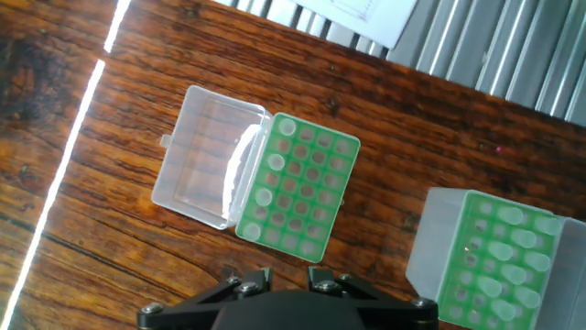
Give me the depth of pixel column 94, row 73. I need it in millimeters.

Approximately 527 mm.

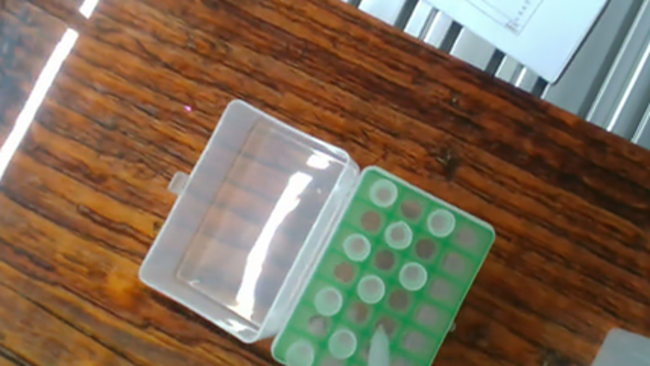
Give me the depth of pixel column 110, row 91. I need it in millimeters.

Approximately 547 mm.

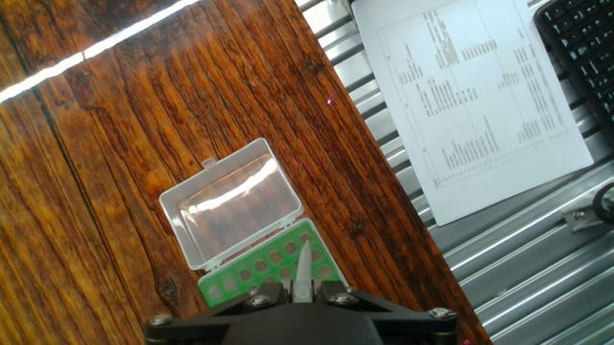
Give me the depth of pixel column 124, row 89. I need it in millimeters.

Approximately 556 mm.

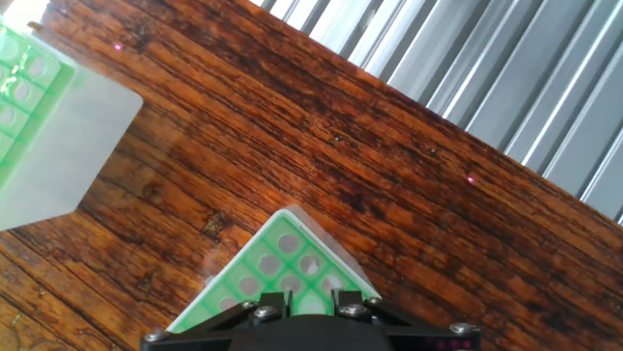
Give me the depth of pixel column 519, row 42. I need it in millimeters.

Approximately 413 mm.

